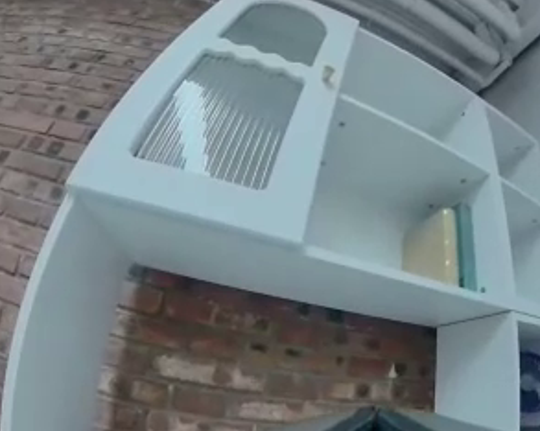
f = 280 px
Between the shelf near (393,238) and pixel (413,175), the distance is 6.9 inches.
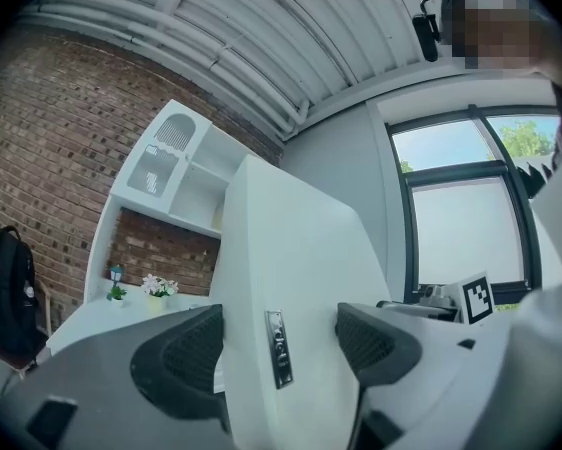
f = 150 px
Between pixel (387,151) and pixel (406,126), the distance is 29.3 inches.
